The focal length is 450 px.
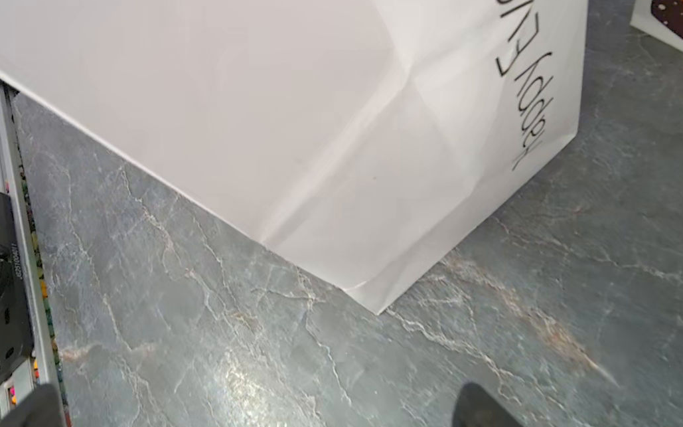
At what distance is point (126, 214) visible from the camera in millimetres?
373

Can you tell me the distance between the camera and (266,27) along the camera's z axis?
9.5cm

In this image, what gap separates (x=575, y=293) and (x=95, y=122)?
0.234 m

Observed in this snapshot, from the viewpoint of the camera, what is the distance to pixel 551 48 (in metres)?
0.177

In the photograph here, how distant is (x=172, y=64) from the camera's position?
0.087 meters

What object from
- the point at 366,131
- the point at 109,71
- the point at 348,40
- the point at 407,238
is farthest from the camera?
the point at 407,238

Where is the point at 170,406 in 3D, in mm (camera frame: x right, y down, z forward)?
(-117, 121, 300)

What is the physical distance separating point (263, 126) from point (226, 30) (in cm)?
3.0

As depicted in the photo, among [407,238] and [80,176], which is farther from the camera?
[80,176]

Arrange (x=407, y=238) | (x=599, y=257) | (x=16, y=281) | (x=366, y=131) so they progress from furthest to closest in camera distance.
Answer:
(x=16, y=281), (x=599, y=257), (x=407, y=238), (x=366, y=131)

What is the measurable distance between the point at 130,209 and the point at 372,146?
298 millimetres

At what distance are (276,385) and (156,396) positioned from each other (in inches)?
3.71

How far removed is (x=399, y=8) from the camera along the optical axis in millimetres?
114

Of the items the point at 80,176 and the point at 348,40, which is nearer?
the point at 348,40

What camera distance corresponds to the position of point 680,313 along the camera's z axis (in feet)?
0.766

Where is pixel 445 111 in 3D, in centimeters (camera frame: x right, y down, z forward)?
(3.4, -3.3, 16.0)

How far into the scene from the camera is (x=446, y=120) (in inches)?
6.47

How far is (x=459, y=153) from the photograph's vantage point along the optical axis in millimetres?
189

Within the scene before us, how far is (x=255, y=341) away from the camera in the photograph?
11.58 inches

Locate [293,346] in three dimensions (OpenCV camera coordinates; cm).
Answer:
(-3.2, 7.5, 28.5)

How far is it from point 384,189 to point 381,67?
56 mm
